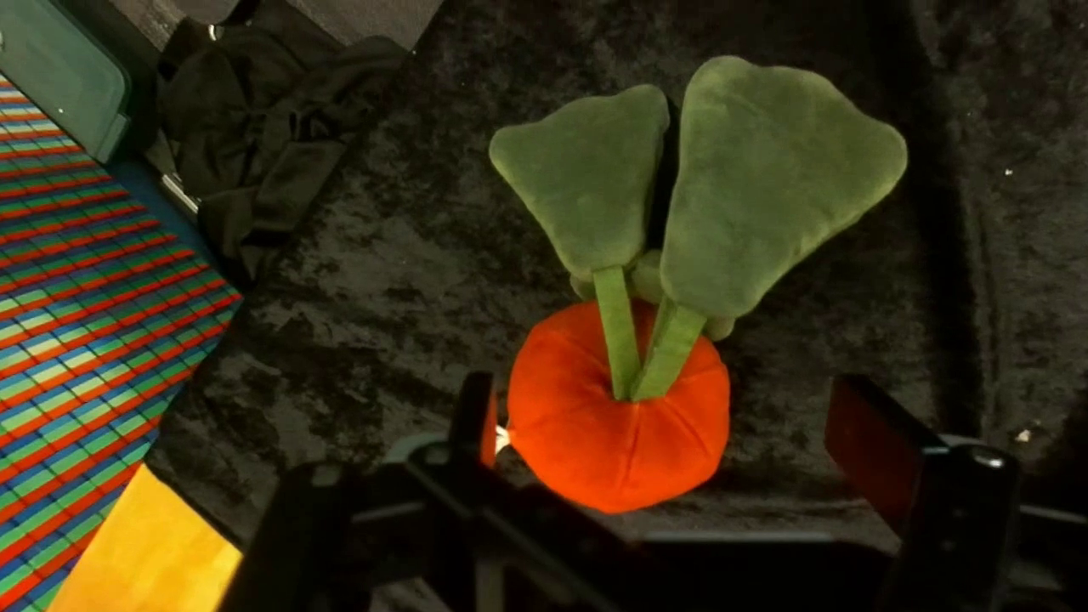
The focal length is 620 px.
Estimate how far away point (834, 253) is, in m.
0.231
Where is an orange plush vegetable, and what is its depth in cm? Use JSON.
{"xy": [621, 442], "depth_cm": 19.5}
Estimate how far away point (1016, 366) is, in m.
0.229
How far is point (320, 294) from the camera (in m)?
0.291
